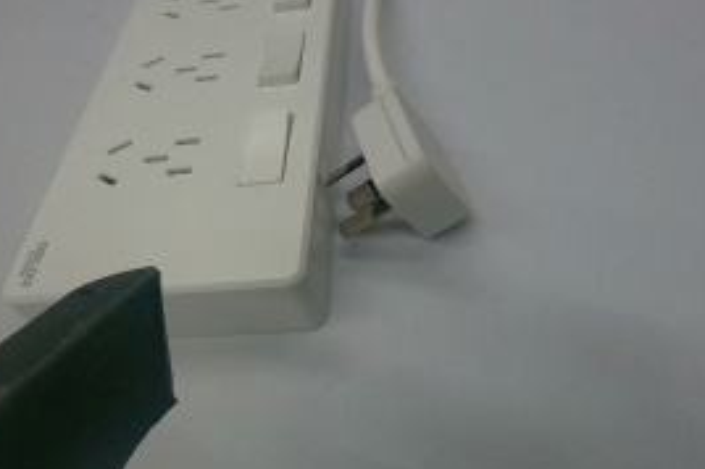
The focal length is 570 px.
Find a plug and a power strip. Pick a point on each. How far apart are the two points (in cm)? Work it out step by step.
Plug: pixel (414, 188), depth ≈ 15.3 cm
Power strip: pixel (188, 193), depth ≈ 16.7 cm
Offset in the image plane ≈ 6.6 cm
Depth offset = 16.7 − 15.3 = 1.4 cm
Straight-line distance = √(offset in the image plane² + depth offset²) = √(6.6² + 1.4²) = 6.7 cm
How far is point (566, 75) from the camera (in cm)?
21.3
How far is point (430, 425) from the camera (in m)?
0.144
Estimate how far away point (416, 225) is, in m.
0.165
